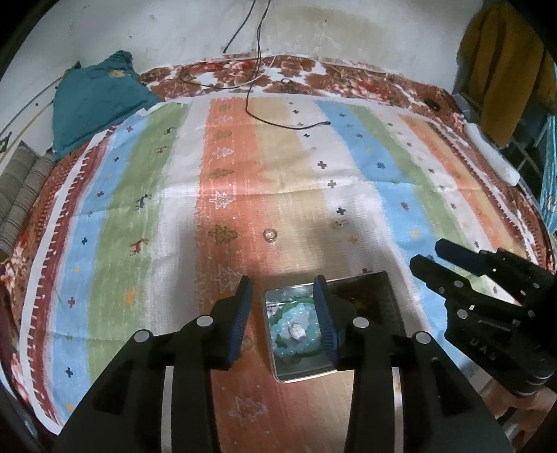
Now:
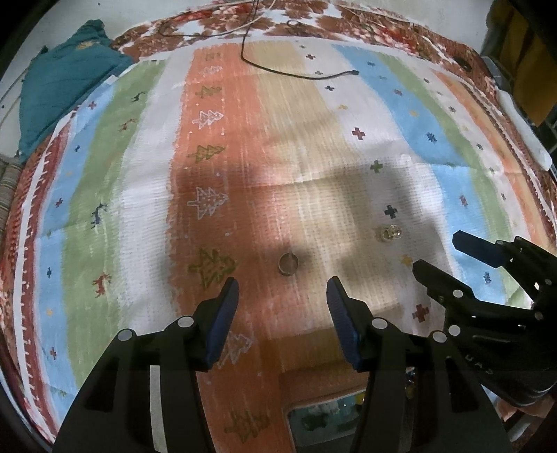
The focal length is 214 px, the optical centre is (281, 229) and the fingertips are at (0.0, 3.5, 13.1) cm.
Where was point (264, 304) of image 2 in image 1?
[254, 255]
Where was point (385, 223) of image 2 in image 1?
[336, 217]
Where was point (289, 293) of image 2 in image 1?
[270, 251]
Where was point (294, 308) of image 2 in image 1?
[273, 259]
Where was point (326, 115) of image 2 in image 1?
[301, 153]
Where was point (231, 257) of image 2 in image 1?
[235, 230]
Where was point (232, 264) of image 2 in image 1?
[235, 234]
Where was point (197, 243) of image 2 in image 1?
[214, 221]
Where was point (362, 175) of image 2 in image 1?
[322, 189]
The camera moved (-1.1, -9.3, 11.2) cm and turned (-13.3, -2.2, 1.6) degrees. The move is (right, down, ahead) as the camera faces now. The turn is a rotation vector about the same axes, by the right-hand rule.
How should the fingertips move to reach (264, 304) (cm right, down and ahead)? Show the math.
Match in image 1: (254, 255)
Lens distortion: small
Without the rotation = (254, 255) rotated by (13.3, 2.2, -1.6) degrees = (262, 206)
Shift in y = 206 − 304 = -98 px
Pixels from centre = 206 − 229 = -23 px
Depth = (focal length × move down − pixels from centre × move ahead) / shift = (214 × (-9.3) − (-23) × 11.2) / (-98) = (-1990.2 − (-257.6)) / (-98) = -1732.6 / (-98) = 17.7 cm
Right of the camera ≈ -1.5 cm
Down from the camera ≈ 6.4 cm
Offset = (right, down, depth) − fingertips = (-1.5, 6.4, 17.7) − (0.0, 3.5, 13.1) = (-1.5, 2.9, 4.6) cm
Between the fingers? no
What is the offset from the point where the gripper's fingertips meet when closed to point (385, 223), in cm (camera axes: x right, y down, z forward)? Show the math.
Match in image 1: (336, 217)
Lens distortion: small
Without the rotation = (336, 217) rotated by (13.3, 2.2, -1.6) degrees = (346, 163)
Shift in y = 163 − 223 = -60 px
Pixels from centre = 163 − 229 = -66 px
Depth = (focal length × move down − pixels from centre × move ahead) / shift = (214 × (-9.3) − (-66) × 11.2) / (-60) = (-1990.2 − (-739.2)) / (-60) = -1251 / (-60) = 20.9 cm
Right of the camera ≈ 11.0 cm
Down from the camera ≈ -0.7 cm
Offset = (right, down, depth) − fingertips = (11.0, -0.7, 20.9) − (0.0, 3.5, 13.1) = (11.0, -4.2, 7.8) cm
Between the fingers? no
